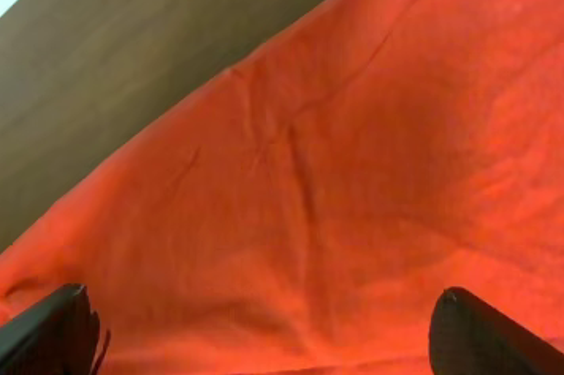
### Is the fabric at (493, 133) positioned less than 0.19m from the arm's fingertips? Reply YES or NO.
YES.

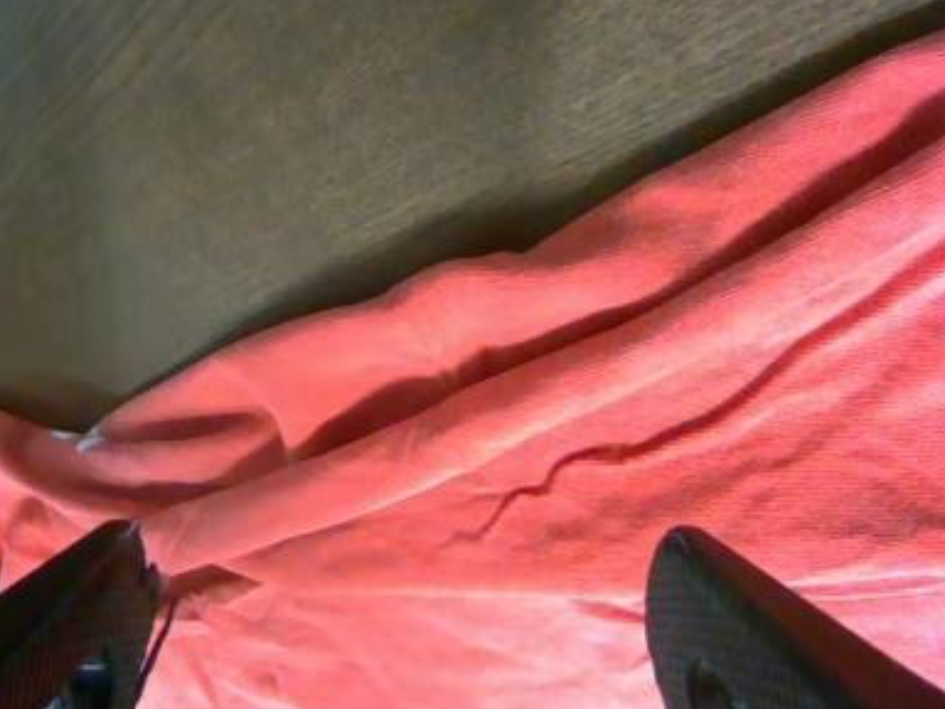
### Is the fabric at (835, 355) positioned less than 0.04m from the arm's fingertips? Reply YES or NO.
NO.

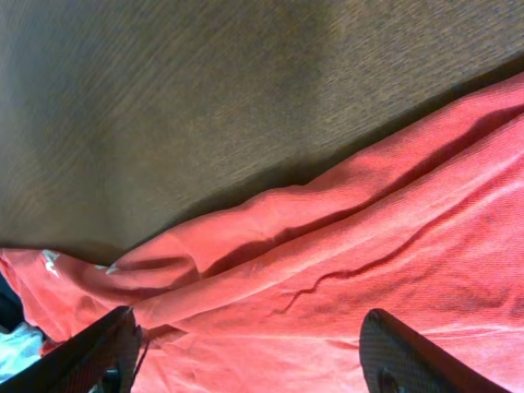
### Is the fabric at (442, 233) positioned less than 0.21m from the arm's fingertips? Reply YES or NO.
YES.

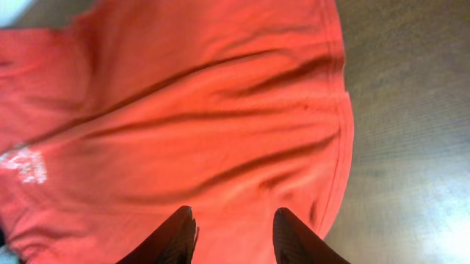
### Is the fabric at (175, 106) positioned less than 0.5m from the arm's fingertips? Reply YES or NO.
YES.

